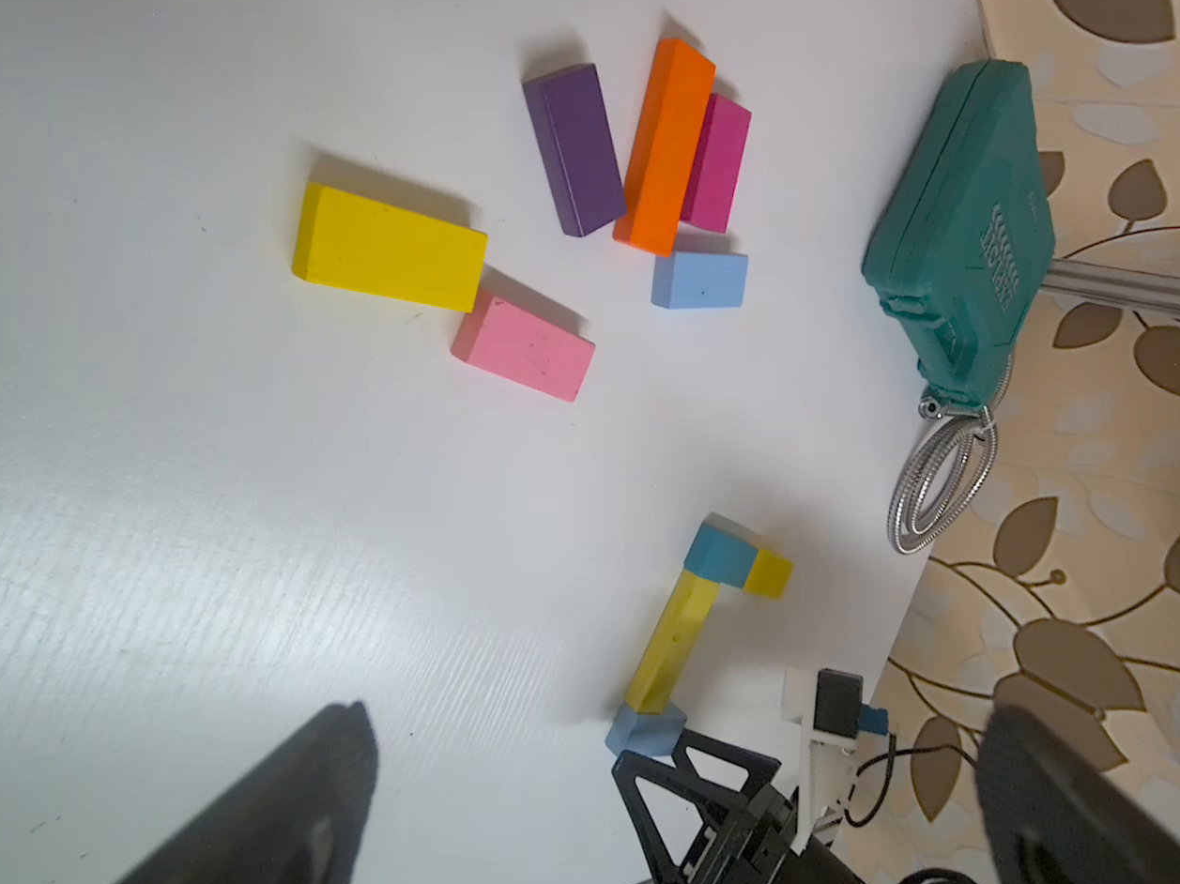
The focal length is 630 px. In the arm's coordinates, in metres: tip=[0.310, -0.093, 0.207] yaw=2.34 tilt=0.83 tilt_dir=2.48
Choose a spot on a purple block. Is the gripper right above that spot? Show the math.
Purple block: at (569, 116)
Spot straight below the gripper: (270, 396)
Offset right in the image: about 0.120 m
Offset up in the image: about 0.084 m
Image right, in the arm's axes = (cos(yaw), sin(yaw)) = (cos(2.34), sin(2.34)) = (-0.696, 0.718)
Image up, in the arm's axes = (-sin(yaw), cos(yaw)) = (-0.718, -0.696)
Move = offset right * image right + offset up * image up = 0.120 * (-0.696, 0.718) + 0.084 * (-0.718, -0.696) = (-0.144, 0.028) m
Goal = tip + move = (0.310, -0.093) + (-0.144, 0.028) = (0.166, -0.065) m
Distance to move = sqrt((-0.144)^2 + 0.028^2) = 0.147 m
Lined up (within 0.02 m)? 0.147 >= 0.02, so no
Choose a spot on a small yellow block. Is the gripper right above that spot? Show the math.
Small yellow block: at (369, 246)
Spot straight below the gripper: (270, 396)
Offset right in the image: about 0.035 m
Offset up in the image: about 0.046 m
Image right, in the arm's axes = (cos(yaw), sin(yaw)) = (cos(2.34), sin(2.34)) = (-0.696, 0.718)
Image up, in the arm's axes = (-sin(yaw), cos(yaw)) = (-0.718, -0.696)
Move = offset right * image right + offset up * image up = 0.035 * (-0.696, 0.718) + 0.046 * (-0.718, -0.696) = (-0.057, -0.007) m
Goal = tip + move = (0.310, -0.093) + (-0.057, -0.007) = (0.253, -0.100) m
Distance to move = sqrt((-0.057)^2 + (-0.007)^2) = 0.057 m
Lined up (within 0.02 m)? 0.057 >= 0.02, so no
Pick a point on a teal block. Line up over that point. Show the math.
Teal block: at (719, 558)
Spot straight below the gripper: (270, 396)
Offset right in the image: about 0.222 m
Offset up in the image: about -0.170 m
Image right, in the arm's axes = (cos(yaw), sin(yaw)) = (cos(2.34), sin(2.34)) = (-0.696, 0.718)
Image up, in the arm's axes = (-sin(yaw), cos(yaw)) = (-0.718, -0.696)
Move = offset right * image right + offset up * image up = 0.222 * (-0.696, 0.718) + (-0.170) * (-0.718, -0.696) = (-0.032, 0.278) m
Goal = tip + move = (0.310, -0.093) + (-0.032, 0.278) = (0.278, 0.185) m
Distance to move = sqrt((-0.032)^2 + 0.278^2) = 0.280 m
Lined up before moving (within 0.02 m)? 0.280 >= 0.02, so no
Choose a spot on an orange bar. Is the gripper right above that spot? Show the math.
Orange bar: at (681, 82)
Spot straight below the gripper: (270, 396)
Offset right in the image: about 0.183 m
Offset up in the image: about 0.098 m
Image right, in the arm's axes = (cos(yaw), sin(yaw)) = (cos(2.34), sin(2.34)) = (-0.696, 0.718)
Image up, in the arm's axes = (-sin(yaw), cos(yaw)) = (-0.718, -0.696)
Move = offset right * image right + offset up * image up = 0.183 * (-0.696, 0.718) + 0.098 * (-0.718, -0.696) = (-0.198, 0.063) m
Goal = tip + move = (0.310, -0.093) + (-0.198, 0.063) = (0.112, -0.030) m
Distance to move = sqrt((-0.198)^2 + 0.063^2) = 0.208 m
Lined up (within 0.02 m)? 0.208 >= 0.02, so no
